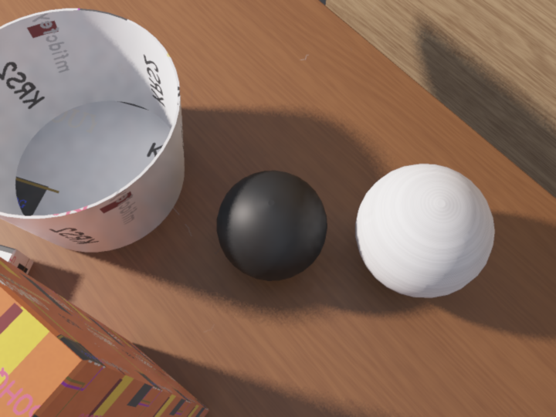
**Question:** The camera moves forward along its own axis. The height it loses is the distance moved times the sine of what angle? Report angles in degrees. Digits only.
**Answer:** 66

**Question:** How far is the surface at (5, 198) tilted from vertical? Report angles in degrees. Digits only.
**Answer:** 8

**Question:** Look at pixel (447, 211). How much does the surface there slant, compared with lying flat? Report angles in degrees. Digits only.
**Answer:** 9

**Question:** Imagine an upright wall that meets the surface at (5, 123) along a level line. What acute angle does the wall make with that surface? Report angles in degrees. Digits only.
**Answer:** 8

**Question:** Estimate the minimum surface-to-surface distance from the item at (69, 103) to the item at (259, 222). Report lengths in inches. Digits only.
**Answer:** 1.1

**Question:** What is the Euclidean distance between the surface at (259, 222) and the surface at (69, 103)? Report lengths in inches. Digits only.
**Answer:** 6.3

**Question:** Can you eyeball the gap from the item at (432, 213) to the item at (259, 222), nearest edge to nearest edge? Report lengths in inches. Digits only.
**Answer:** 0.6

